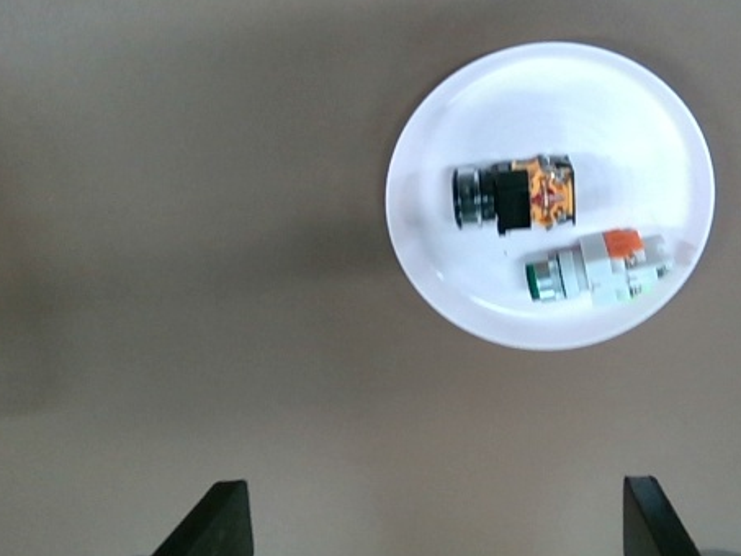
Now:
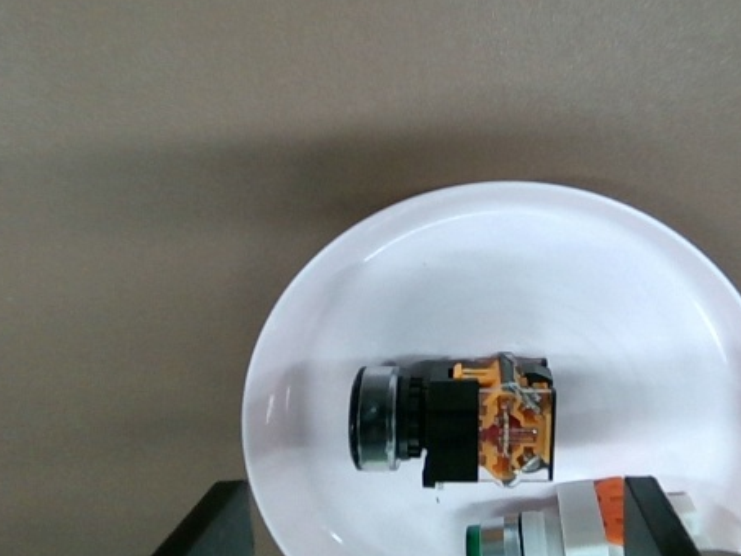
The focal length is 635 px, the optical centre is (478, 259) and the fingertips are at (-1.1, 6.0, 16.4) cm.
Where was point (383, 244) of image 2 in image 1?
[462, 90]
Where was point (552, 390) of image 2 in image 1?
[571, 170]
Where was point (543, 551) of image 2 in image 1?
[573, 271]
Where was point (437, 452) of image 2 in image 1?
[506, 213]
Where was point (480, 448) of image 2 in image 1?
[531, 209]
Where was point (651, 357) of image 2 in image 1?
[636, 151]
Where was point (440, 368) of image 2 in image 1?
[503, 165]
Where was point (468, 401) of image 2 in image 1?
[522, 183]
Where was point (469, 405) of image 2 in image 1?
[523, 185]
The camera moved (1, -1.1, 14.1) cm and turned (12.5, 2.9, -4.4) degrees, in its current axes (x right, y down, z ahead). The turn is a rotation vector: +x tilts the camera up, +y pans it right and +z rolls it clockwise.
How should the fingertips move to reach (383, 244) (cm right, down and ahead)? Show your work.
Match in image 1: (462, 90)
Lens distortion: small
With the camera's turn undone = (462, 90) rotated by (-12.5, -2.9, 4.4) degrees = (438, 230)
Parallax in x = 438 - 383 = 55 px
Pixels from centre = 438 - 478 = -40 px
Depth = (focal length * move right - pixels from centre * move ahead) / parallax = (635 * 1 - (-40) * 14.1) / 55 = (635 - (-564)) / 55 = 1199 / 55 = 21.8 cm
Right of the camera = (x - centre x) * depth / focal length = (383 - 478) * 21.8 / 635 = -3.3 cm
Down from the camera = (y - centre y) * depth / focal length = (244 - 259) * 21.8 / 635 = -0.5 cm
From the fingertips = (right, down, depth) - fingertips = (-3.3, -0.5, 21.8) - (-1.1, 6.0, 16.4) = (-2.2, -6.5, 5.4) cm
If I closed now, would that point be between the fingertips? no
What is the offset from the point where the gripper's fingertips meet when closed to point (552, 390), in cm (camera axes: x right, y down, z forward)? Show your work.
Match in image 1: (571, 170)
Lens distortion: small
With the camera's turn undone = (571, 170) rotated by (-12.5, -2.9, 4.4) degrees = (539, 315)
Parallax in y = 315 - 390 = -75 px
Pixels from centre = 315 - 259 = 56 px
Depth = (focal length * move down - pixels from centre * move ahead) / parallax = (635 * (-1.1) - 56 * 14.1) / (-75) = (-698.5 - 789.6) / (-75) = -1488.1 / (-75) = 19.8 cm
Right of the camera = (x - centre x) * depth / focal length = (552 - 478) * 19.8 / 635 = 2.3 cm
Down from the camera = (y - centre y) * depth / focal length = (390 - 259) * 19.8 / 635 = 4.1 cm
From the fingertips = (right, down, depth) - fingertips = (2.3, 4.1, 19.8) - (-1.1, 6.0, 16.4) = (3.4, -1.9, 3.4) cm
If I closed now, would that point be between the fingertips? no
